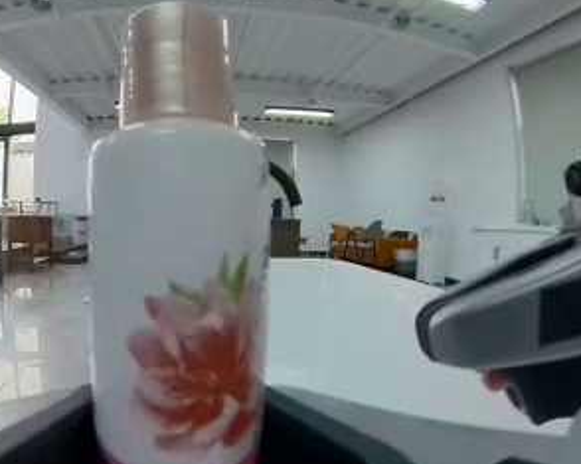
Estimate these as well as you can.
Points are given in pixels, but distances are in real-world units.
The Euclidean distance from pixel <374, 76> to pixel <46, 330> measures 5.41 m.
The Euclidean distance from pixel <54, 95> to pixel <60, 350> measures 4.46 m.
The Euclidean distance from pixel <273, 149> to pixel <16, 117> measures 4.92 m.
Along the camera's viewing axis, pixel <46, 330> is 1.45 m out.
Of pixel <16, 117> and pixel <60, 350>, the one sitting further away is pixel <16, 117>.
Judging by eye, pixel <374, 76> is 4.71 m from the camera.
